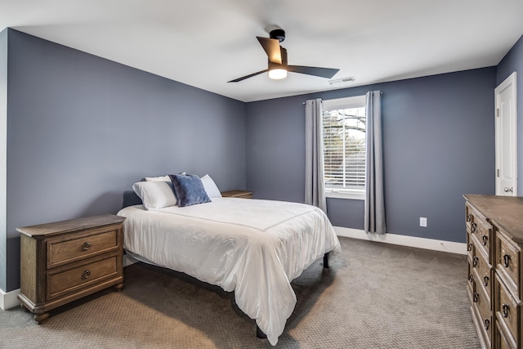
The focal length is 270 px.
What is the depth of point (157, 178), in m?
3.449
